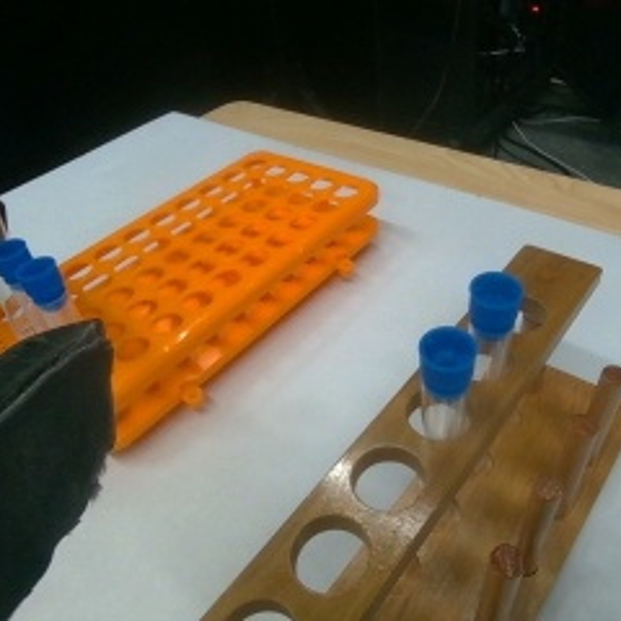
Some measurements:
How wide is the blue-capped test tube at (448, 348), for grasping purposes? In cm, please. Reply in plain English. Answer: Close to 1.3 centimeters.
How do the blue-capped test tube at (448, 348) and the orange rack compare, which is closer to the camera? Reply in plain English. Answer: That would be the blue-capped test tube.
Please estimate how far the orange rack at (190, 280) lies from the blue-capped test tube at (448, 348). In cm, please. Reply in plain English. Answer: Looks like 20.1 centimeters.
